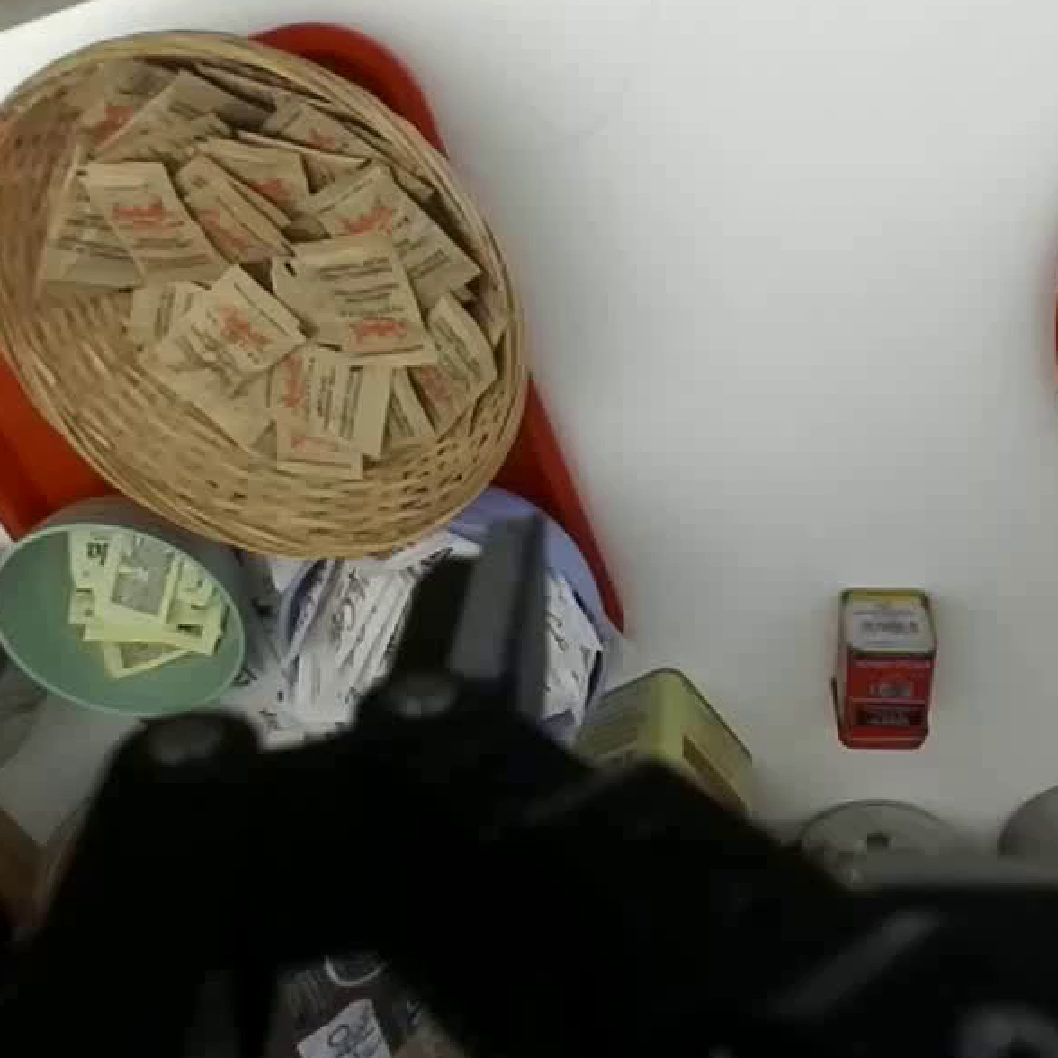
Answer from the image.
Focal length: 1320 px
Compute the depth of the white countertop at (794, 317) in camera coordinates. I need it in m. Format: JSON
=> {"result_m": 0.59}
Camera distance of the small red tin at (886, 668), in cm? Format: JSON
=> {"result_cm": 65}
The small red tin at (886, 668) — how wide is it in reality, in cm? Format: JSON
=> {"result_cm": 5}
